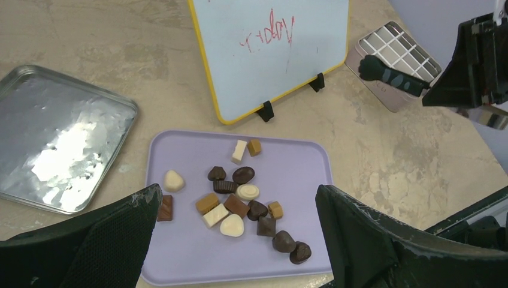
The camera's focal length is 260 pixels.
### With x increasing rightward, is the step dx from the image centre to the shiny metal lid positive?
No

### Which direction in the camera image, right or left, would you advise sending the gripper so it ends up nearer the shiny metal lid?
Left

